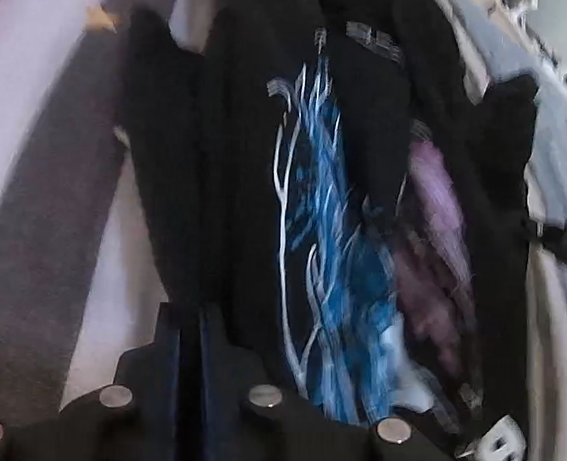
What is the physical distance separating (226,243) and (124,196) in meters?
0.041

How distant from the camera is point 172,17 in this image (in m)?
0.189

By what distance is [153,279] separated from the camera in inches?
5.22

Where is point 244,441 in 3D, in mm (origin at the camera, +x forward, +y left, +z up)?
(64, 5, -36)

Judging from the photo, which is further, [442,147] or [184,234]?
[442,147]

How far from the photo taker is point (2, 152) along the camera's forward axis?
0.119 metres

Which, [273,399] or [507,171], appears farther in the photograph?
[507,171]

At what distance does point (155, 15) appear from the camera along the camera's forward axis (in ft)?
0.601

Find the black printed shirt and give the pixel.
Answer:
[334,181]

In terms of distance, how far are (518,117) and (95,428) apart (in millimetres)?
318

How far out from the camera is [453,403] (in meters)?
0.171

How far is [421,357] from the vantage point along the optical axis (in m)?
0.174

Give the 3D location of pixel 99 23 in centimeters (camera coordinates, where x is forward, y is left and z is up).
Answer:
(16.4, 8.3, 9.8)

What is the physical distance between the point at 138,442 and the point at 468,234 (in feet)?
0.636

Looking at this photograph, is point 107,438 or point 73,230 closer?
point 107,438

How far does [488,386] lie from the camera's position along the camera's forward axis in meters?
0.180

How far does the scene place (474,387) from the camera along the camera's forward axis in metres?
0.178

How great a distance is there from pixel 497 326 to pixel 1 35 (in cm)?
27.3
